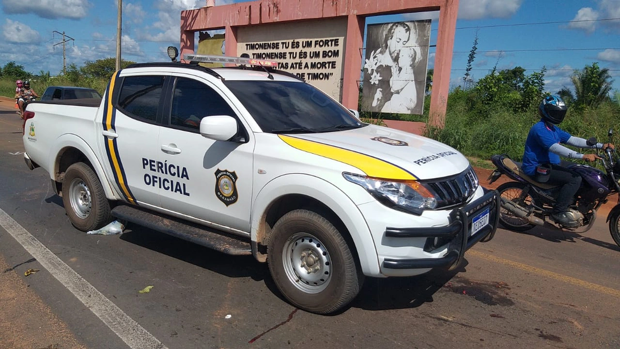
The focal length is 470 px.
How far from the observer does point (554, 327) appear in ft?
11.9

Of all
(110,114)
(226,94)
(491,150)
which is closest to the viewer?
(226,94)

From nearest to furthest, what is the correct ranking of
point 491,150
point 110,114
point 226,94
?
1. point 226,94
2. point 110,114
3. point 491,150

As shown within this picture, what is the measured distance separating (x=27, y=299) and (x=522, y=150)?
32.8 feet

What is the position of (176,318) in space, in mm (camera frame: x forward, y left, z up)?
(3613, 1021, -1098)

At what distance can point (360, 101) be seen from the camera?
1352 cm

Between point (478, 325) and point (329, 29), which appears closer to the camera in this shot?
point (478, 325)

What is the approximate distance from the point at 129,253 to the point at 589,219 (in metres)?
5.37

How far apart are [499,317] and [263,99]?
8.97 ft

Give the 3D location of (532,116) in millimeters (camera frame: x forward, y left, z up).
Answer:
(12609, -5936, 1544)

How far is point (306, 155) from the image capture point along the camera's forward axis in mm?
3578

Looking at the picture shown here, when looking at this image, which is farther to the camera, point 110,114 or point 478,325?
point 110,114

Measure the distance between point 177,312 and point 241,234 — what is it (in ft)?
2.69

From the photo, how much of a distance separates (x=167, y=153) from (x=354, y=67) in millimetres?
9345

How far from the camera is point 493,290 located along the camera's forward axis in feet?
14.1

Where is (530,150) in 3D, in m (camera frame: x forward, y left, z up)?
(5.94, -2.77, 0.30)

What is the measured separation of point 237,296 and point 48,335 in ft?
4.65

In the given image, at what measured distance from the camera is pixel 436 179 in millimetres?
3451

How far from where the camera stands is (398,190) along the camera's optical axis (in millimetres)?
3279

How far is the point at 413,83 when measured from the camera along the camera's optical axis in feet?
39.3

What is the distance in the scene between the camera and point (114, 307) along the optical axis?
3.78 m

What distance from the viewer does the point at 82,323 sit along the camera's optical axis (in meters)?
3.50

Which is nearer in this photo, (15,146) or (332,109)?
(332,109)
